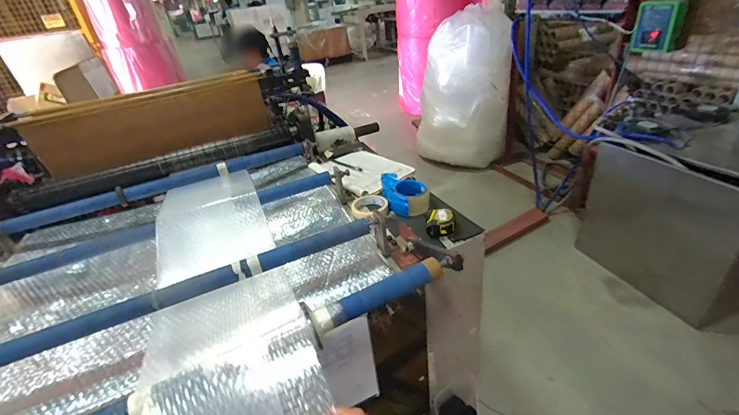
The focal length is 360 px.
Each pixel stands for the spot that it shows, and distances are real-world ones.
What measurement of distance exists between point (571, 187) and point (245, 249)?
6.714ft

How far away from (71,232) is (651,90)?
2.727 m

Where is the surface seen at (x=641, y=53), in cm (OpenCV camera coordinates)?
(133.3, -75.4, 176.0)

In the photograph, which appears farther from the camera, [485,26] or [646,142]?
[485,26]

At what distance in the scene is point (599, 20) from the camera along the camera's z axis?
180.3cm

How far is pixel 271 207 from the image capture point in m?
1.038

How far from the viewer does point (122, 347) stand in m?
0.658

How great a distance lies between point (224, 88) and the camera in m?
1.248

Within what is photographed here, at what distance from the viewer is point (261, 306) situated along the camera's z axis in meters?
0.690

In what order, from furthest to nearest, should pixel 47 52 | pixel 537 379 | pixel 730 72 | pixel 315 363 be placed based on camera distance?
pixel 47 52, pixel 730 72, pixel 537 379, pixel 315 363

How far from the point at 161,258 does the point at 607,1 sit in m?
2.202

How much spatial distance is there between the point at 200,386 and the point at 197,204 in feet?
1.697

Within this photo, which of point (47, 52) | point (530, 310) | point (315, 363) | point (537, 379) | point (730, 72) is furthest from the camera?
point (47, 52)

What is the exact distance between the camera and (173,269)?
0.701 m

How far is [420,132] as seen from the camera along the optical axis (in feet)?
8.687

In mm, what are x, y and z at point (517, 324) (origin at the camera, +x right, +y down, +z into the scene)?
(662, 521, 1604)

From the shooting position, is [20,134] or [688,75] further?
[688,75]

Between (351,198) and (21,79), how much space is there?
2.341 metres

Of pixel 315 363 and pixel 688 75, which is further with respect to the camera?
pixel 688 75

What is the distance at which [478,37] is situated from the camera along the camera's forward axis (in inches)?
88.49

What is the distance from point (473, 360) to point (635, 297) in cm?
100.3

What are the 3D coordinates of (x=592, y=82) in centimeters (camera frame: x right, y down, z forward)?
(149.6, -83.8, 241.4)

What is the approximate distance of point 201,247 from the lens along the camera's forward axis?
0.750 metres
